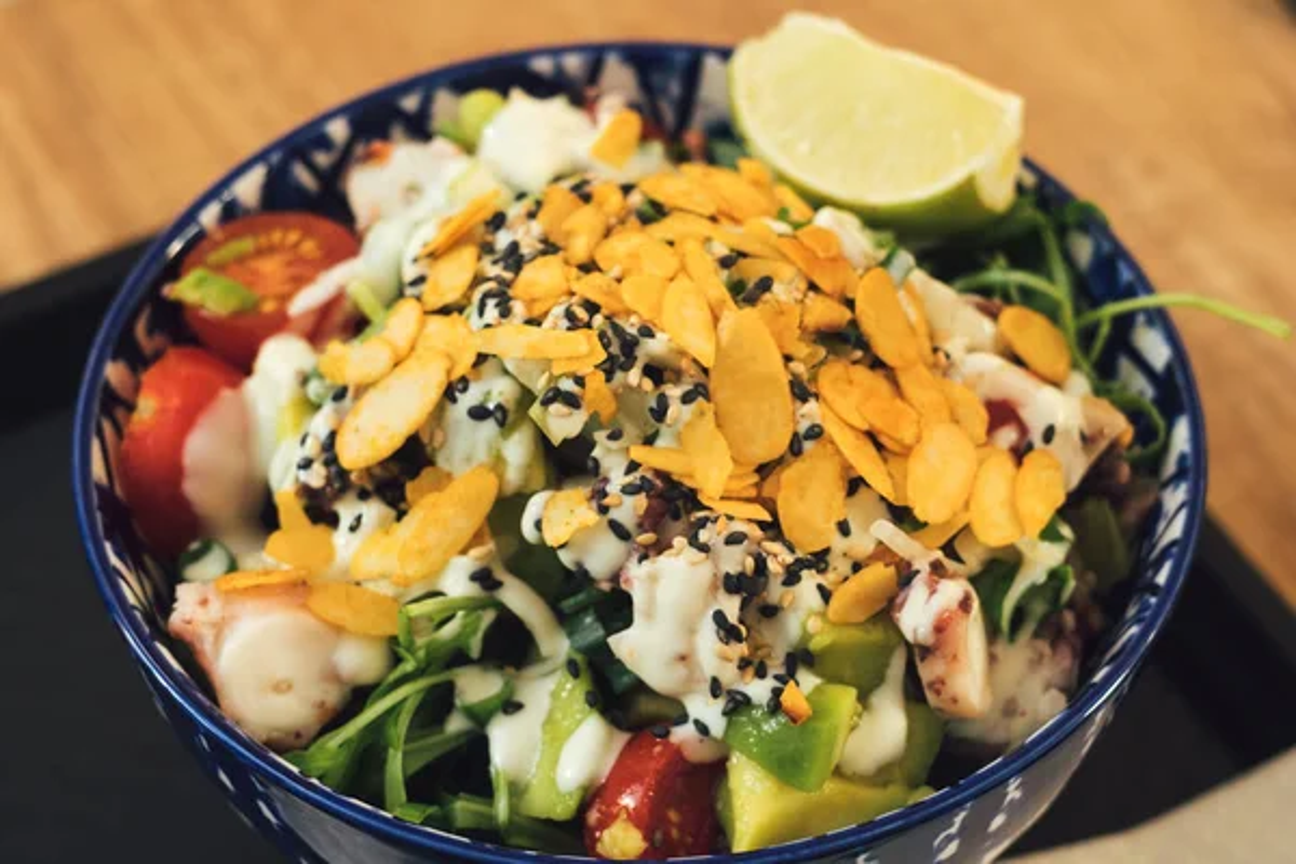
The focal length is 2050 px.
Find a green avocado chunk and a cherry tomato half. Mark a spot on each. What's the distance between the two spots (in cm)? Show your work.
Green avocado chunk: at (795, 808), depth: about 25.9 cm
Cherry tomato half: at (167, 441), depth: about 29.8 cm
Offset in the image plane: about 10.0 cm
Depth offset = 29.8 - 25.9 = 3.9 cm
Straight-line distance = sqrt(offset in the image plane^2 + depth offset^2) = sqrt(10.0^2 + 3.9^2) = 10.7 cm
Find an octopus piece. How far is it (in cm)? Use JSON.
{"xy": [275, 659], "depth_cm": 27.3}
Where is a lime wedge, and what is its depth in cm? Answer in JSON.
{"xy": [875, 126], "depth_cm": 32.4}
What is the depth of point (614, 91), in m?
0.355
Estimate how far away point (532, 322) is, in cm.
28.1
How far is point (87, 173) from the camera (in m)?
0.400
